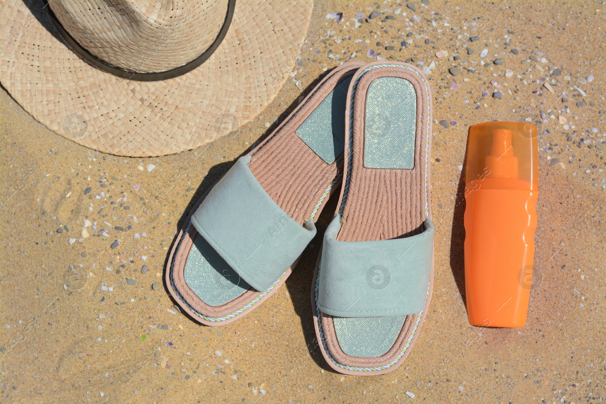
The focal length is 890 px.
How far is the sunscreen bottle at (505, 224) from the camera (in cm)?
75.1
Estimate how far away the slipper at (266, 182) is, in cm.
74.2
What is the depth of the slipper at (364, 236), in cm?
74.0
